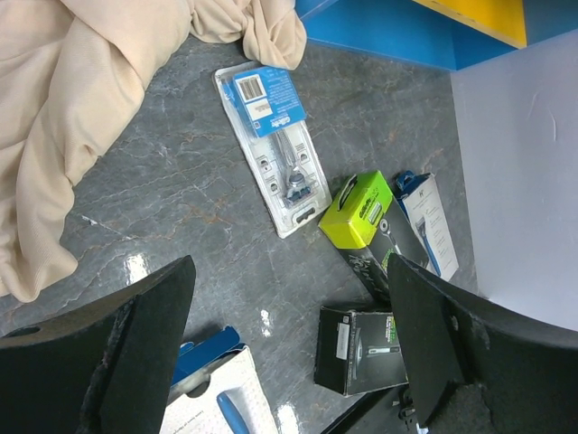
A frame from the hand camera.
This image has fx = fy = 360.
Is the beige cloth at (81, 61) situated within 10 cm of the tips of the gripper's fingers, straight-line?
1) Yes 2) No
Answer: 2
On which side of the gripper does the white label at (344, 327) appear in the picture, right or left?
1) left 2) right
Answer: 2
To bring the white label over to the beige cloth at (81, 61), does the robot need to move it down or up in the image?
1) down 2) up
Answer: 2
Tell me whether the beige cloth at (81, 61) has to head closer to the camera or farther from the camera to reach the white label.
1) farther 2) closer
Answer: 1
